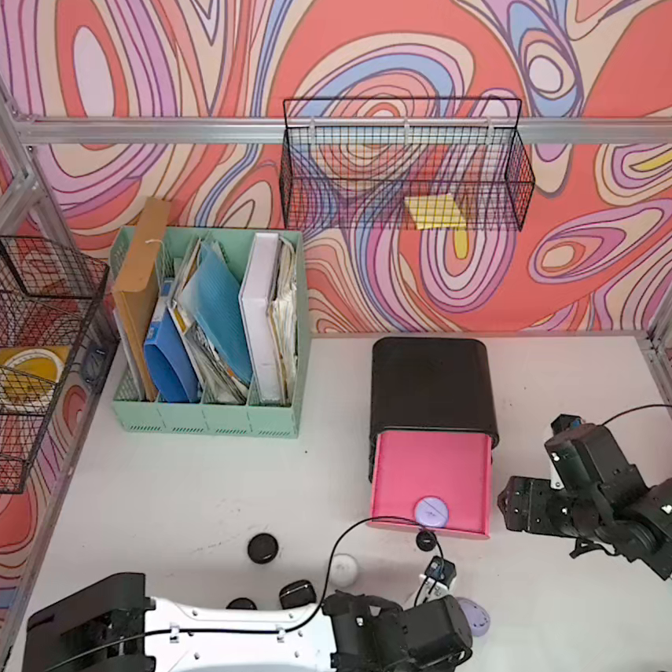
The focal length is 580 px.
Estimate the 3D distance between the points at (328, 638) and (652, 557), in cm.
30.4
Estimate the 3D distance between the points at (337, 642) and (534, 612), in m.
0.433
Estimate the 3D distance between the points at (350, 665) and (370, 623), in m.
0.046
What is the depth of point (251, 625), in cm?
49.7
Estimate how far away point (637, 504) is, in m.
0.537
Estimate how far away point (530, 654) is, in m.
0.839
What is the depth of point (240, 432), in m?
1.051
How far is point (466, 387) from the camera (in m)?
0.932
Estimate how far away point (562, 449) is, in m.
0.595
